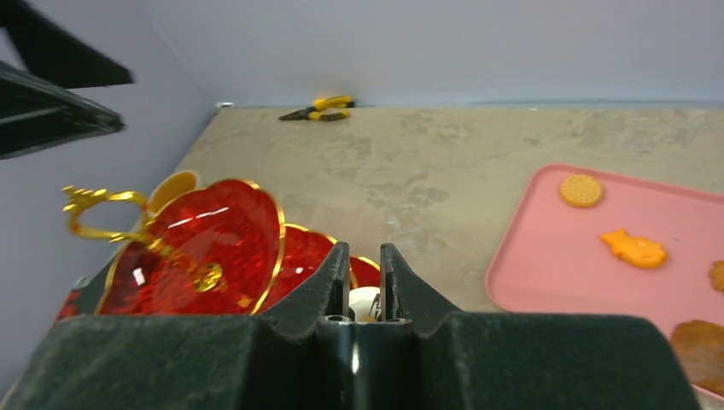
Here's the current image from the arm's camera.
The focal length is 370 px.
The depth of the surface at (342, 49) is 66.5 cm.
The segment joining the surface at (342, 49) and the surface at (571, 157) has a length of 42.2 cm.
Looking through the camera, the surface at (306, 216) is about 60.1 cm away.
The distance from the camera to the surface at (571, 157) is 50.8 cm.
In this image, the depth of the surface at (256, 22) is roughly 68.2 cm.
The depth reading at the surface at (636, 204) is 43.9 cm.
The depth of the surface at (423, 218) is 52.9 cm.
